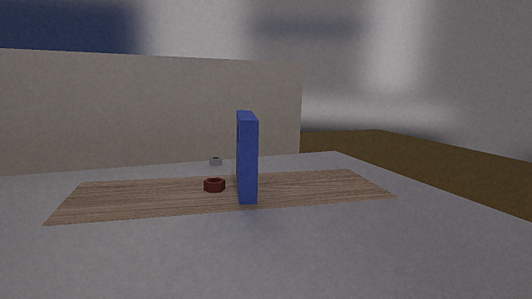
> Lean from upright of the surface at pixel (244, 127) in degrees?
0°
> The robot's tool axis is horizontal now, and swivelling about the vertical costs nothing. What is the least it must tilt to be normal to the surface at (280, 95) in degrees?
0°
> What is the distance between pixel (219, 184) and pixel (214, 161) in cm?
21 cm
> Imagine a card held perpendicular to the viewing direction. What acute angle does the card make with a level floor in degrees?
77°
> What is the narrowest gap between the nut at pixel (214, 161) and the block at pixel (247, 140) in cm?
10 cm
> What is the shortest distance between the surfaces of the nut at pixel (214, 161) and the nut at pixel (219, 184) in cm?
16 cm
